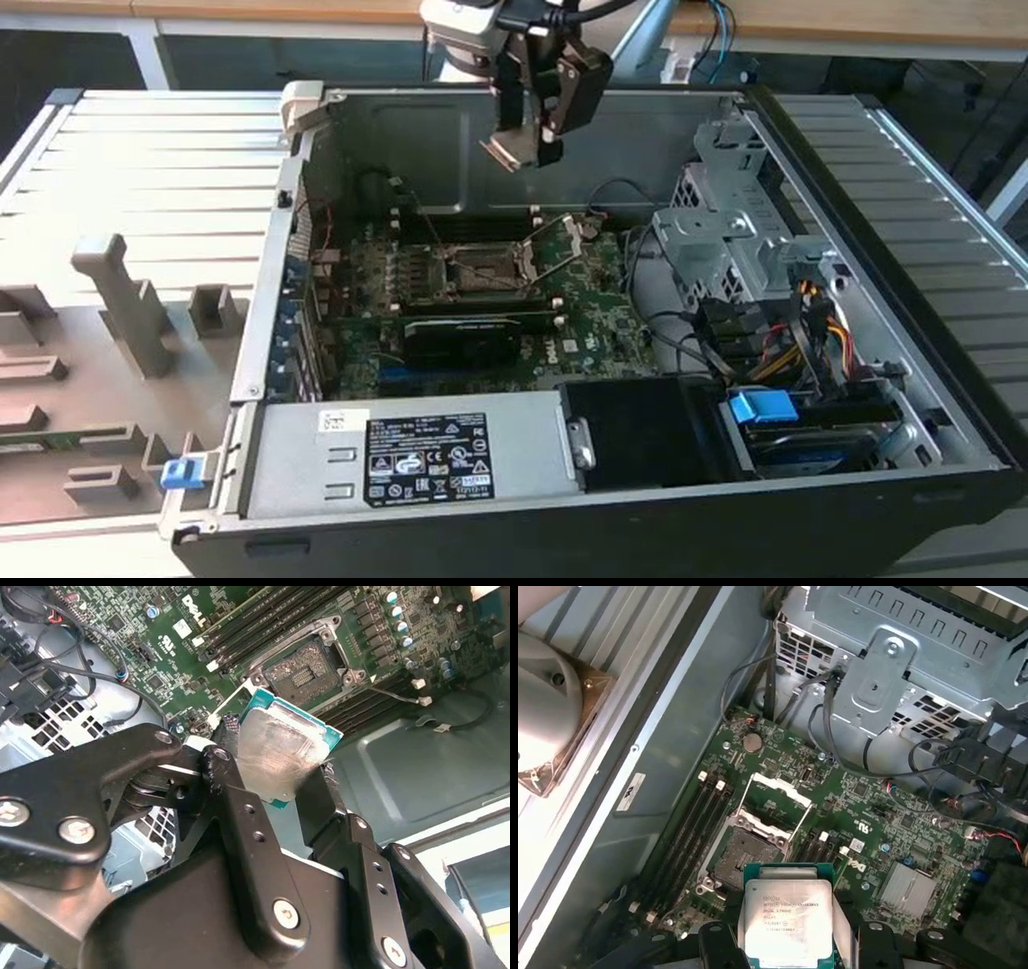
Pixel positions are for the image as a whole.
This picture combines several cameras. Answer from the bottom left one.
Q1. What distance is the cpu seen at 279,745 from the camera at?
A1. 14.3 centimeters, roughly.

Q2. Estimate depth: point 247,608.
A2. Close to 26.3 centimeters.

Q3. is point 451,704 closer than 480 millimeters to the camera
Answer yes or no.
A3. yes

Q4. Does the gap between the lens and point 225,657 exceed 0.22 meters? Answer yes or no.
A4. yes

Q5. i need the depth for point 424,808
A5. It's 24.0 centimeters away.

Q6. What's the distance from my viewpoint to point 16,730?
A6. I'd say 25.1 centimeters.

